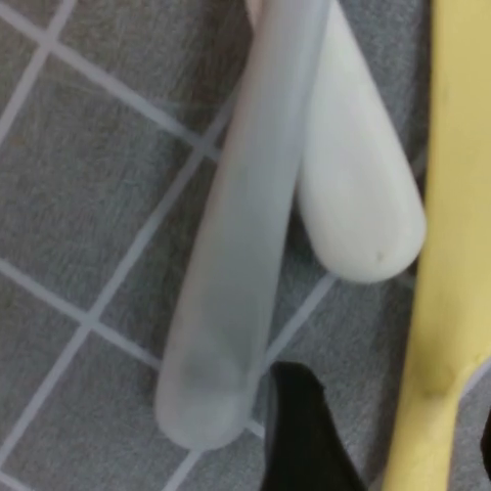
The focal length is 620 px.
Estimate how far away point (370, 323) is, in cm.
15.5
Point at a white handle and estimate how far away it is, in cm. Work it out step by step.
Position in the image: (358, 205)
Opposite edges: (303, 159), (393, 127)
Size in the image = √((393 − 303)² + (159 − 127)²) = 96 px
True size ≈ 2.1 cm
Depth = focal length × true size ÷ size in the image = 620 × 2.1 ÷ 96 = 13.6 cm
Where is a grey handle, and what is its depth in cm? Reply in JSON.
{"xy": [246, 257], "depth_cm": 14.2}
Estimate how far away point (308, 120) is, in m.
0.136
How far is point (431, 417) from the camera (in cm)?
15.3
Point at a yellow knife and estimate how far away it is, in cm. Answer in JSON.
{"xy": [445, 257], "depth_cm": 14.7}
